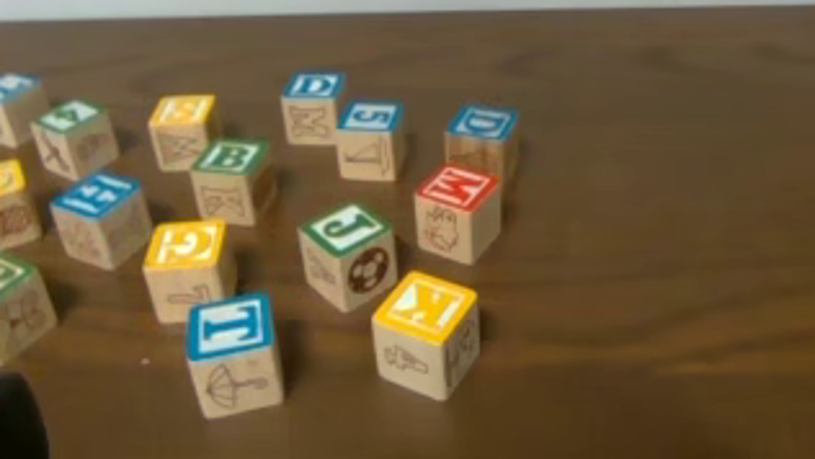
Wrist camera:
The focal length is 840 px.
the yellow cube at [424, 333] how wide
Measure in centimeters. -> 4.3 cm.
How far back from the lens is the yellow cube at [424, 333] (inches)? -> 11.7 in.
